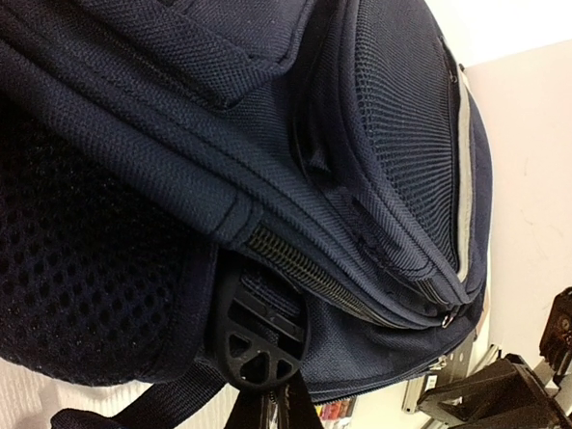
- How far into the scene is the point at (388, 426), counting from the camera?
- 0.328 metres
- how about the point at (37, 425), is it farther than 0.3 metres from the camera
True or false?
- False
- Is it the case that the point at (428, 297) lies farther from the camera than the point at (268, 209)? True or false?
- True
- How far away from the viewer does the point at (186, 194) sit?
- 0.075 metres
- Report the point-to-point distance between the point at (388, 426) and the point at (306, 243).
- 0.361 metres
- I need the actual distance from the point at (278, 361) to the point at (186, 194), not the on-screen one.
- 0.049 metres
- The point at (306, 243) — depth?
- 0.094 metres
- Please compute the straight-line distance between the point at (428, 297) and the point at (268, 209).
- 0.099 metres
